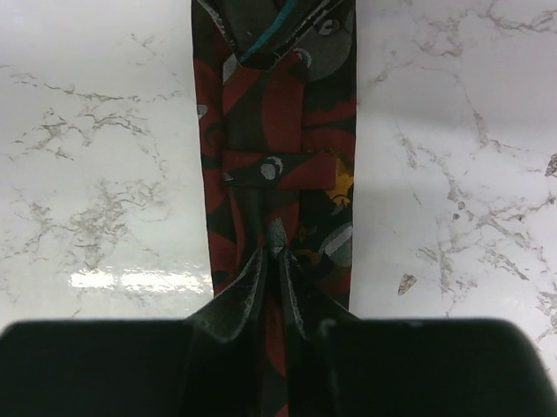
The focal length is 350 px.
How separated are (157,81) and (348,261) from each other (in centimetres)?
11.3

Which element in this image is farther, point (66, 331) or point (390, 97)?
point (390, 97)

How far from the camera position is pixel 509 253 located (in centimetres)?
15.9

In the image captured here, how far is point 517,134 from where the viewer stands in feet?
0.504

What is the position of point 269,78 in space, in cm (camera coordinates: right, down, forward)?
(-0.3, -5.1, 13.5)

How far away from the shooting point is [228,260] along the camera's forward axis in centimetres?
15.2

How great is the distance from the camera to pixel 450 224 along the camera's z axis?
0.516 feet

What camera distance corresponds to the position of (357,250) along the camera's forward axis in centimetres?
15.8

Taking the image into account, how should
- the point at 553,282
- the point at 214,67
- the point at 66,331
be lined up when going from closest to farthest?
1. the point at 66,331
2. the point at 214,67
3. the point at 553,282

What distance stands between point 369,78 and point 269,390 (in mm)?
142

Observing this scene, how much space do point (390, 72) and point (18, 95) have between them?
16.2 cm

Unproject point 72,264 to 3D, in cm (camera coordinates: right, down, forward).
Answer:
(-9.4, 2.5, 15.6)

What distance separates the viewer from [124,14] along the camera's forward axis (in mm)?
146

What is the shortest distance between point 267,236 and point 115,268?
0.073m

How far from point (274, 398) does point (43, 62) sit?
175 millimetres

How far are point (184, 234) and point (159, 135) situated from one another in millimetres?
45

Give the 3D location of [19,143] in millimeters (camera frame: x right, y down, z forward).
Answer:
(-114, -29, 150)

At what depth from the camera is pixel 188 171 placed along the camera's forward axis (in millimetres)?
153

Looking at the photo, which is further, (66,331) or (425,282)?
(425,282)

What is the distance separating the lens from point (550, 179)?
156 millimetres

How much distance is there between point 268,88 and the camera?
0.444 feet

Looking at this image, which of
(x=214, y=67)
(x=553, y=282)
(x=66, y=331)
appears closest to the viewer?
(x=66, y=331)

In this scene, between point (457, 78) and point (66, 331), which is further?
point (457, 78)
